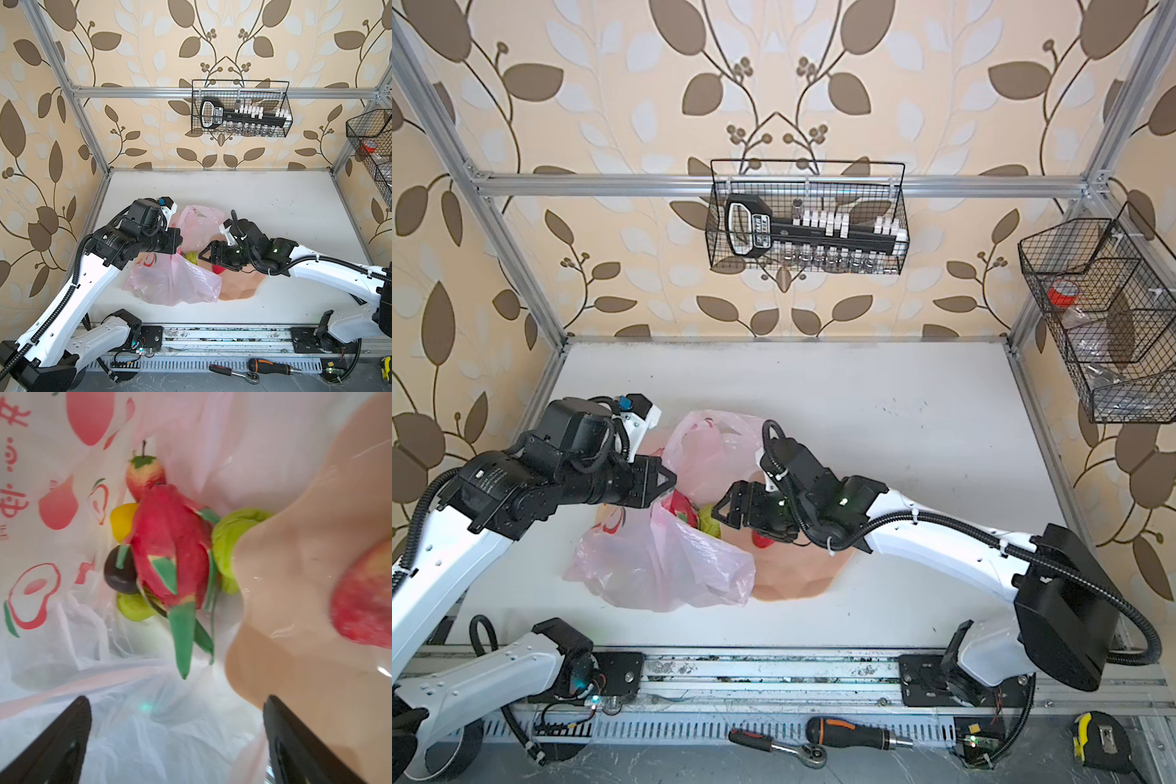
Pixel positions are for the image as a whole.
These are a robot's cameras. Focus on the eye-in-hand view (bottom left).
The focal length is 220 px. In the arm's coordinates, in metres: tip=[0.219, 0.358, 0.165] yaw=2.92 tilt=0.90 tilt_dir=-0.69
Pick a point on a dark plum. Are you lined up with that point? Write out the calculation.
Dark plum: at (119, 576)
Where the gripper would land if lowered straight down: (298, 631)
Offset right in the picture ≈ -0.184 m
Offset up in the picture ≈ 0.039 m
Picture right, in the arm's axes = (cos(yaw), sin(yaw)) = (cos(2.92), sin(2.92)) = (-0.976, 0.220)
Picture up, in the arm's axes = (-sin(yaw), cos(yaw)) = (-0.220, -0.976)
Move = offset right × picture right + offset up × picture up = -0.184 × (-0.976, 0.220) + 0.039 × (-0.220, -0.976) = (0.171, -0.079) m
New position = tip + move = (0.219, 0.358) + (0.171, -0.079) = (0.390, 0.279) m
Distance to move = √(0.171² + (-0.079)²) = 0.188 m
Lined up (within 0.02 m)? 0.188 ≥ 0.02, so no
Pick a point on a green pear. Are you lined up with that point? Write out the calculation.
Green pear: at (227, 537)
Where the gripper would land if lowered straight down: (298, 631)
Offset right in the picture ≈ -0.043 m
Offset up in the picture ≈ 0.076 m
Picture right, in the arm's axes = (cos(yaw), sin(yaw)) = (cos(2.92), sin(2.92)) = (-0.976, 0.220)
Picture up, in the arm's axes = (-sin(yaw), cos(yaw)) = (-0.220, -0.976)
Move = offset right × picture right + offset up × picture up = -0.043 × (-0.976, 0.220) + 0.076 × (-0.220, -0.976) = (0.025, -0.084) m
New position = tip + move = (0.219, 0.358) + (0.025, -0.084) = (0.244, 0.274) m
Distance to move = √(0.025² + (-0.084)²) = 0.088 m
Lined up (within 0.02 m)? 0.088 ≥ 0.02, so no
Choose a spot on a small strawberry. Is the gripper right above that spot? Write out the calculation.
Small strawberry: at (143, 477)
Where the gripper would land if lowered straight down: (298, 631)
Offset right in the picture ≈ -0.184 m
Offset up in the picture ≈ 0.160 m
Picture right, in the arm's axes = (cos(yaw), sin(yaw)) = (cos(2.92), sin(2.92)) = (-0.976, 0.220)
Picture up, in the arm's axes = (-sin(yaw), cos(yaw)) = (-0.220, -0.976)
Move = offset right × picture right + offset up × picture up = -0.184 × (-0.976, 0.220) + 0.160 × (-0.220, -0.976) = (0.144, -0.197) m
New position = tip + move = (0.219, 0.358) + (0.144, -0.197) = (0.363, 0.161) m
Distance to move = √(0.144² + (-0.197)²) = 0.244 m
Lined up (within 0.02 m)? 0.244 ≥ 0.02, so no
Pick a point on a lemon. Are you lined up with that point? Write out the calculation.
Lemon: at (122, 523)
Where the gripper would land if lowered straight down: (298, 631)
Offset right in the picture ≈ -0.217 m
Offset up in the picture ≈ 0.107 m
Picture right, in the arm's axes = (cos(yaw), sin(yaw)) = (cos(2.92), sin(2.92)) = (-0.976, 0.220)
Picture up, in the arm's axes = (-sin(yaw), cos(yaw)) = (-0.220, -0.976)
Move = offset right × picture right + offset up × picture up = -0.217 × (-0.976, 0.220) + 0.107 × (-0.220, -0.976) = (0.188, -0.152) m
New position = tip + move = (0.219, 0.358) + (0.188, -0.152) = (0.407, 0.206) m
Distance to move = √(0.188² + (-0.152)²) = 0.242 m
Lined up (within 0.02 m)? 0.242 ≥ 0.02, so no
